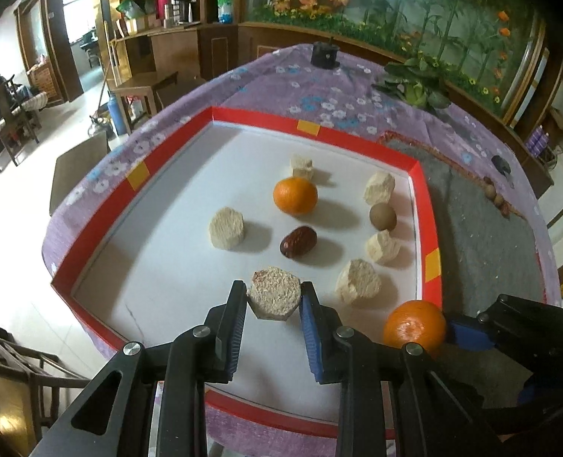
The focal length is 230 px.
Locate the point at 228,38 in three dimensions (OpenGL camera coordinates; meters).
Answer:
(-0.314, 1.190, -1.060)

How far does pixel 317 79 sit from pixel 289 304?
1.507ft

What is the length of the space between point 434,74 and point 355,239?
17.39 inches

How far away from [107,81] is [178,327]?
7.678ft

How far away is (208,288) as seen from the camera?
0.475 ft

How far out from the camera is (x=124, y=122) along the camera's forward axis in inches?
47.00

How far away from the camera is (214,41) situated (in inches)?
41.12

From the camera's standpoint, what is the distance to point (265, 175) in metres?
0.215

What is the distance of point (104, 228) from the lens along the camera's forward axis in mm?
150

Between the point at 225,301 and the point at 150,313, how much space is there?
53 mm

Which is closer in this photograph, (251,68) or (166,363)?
(166,363)

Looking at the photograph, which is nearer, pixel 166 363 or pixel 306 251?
pixel 166 363

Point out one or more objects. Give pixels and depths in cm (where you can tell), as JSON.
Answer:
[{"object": "brown round fruit", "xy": [382, 216], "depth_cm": 17.7}, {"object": "pale hexagonal cake", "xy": [273, 297], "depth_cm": 10.6}, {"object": "orange mandarin", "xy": [414, 323], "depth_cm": 9.0}, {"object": "dark red date", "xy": [298, 242], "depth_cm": 15.5}, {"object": "red-rimmed white tray", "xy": [361, 137]}, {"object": "grey mat", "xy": [481, 229]}]

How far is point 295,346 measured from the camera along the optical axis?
0.424 feet

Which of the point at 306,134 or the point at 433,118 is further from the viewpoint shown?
the point at 433,118

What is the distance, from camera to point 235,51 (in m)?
1.154

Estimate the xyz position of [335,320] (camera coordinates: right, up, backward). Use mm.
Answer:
(23, -38, -89)

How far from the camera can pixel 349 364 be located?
62mm
